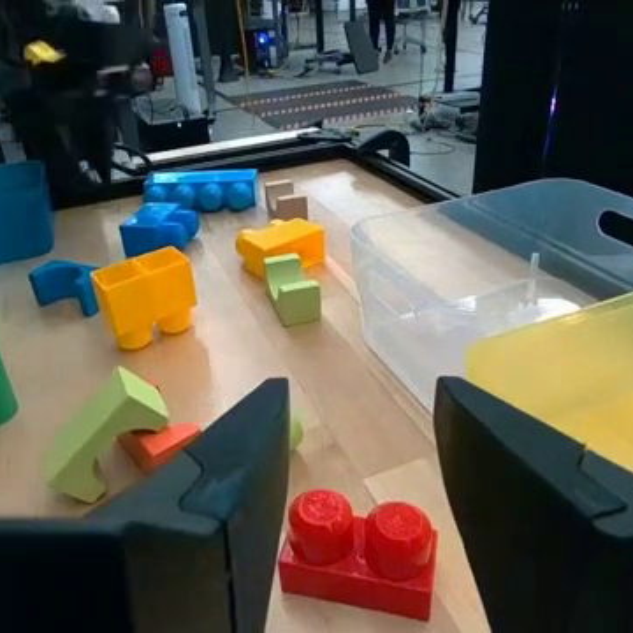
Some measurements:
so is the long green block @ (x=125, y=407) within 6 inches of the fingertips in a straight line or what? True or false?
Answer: false
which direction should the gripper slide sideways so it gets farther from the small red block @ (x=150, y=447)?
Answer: right
